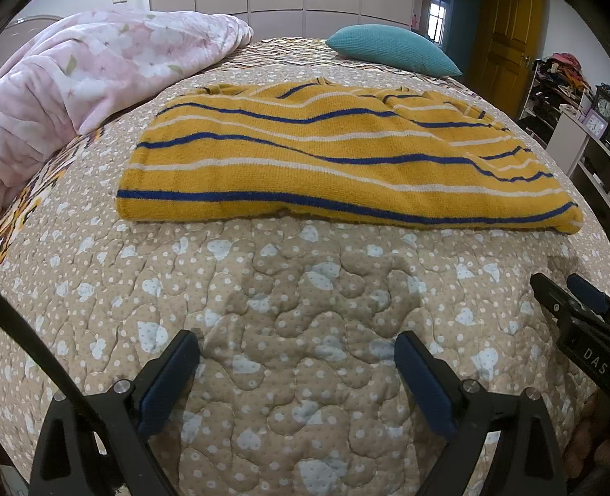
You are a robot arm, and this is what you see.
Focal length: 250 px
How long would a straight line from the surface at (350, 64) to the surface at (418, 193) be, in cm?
Around 60.8 cm.
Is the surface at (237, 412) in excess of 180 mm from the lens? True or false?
False.
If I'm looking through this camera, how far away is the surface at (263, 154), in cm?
13.5 cm, roughly.
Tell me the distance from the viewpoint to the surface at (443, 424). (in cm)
Estimated at 5.5 cm.
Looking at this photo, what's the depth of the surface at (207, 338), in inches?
4.0 in or so.
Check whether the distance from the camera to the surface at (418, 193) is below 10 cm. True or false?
False.
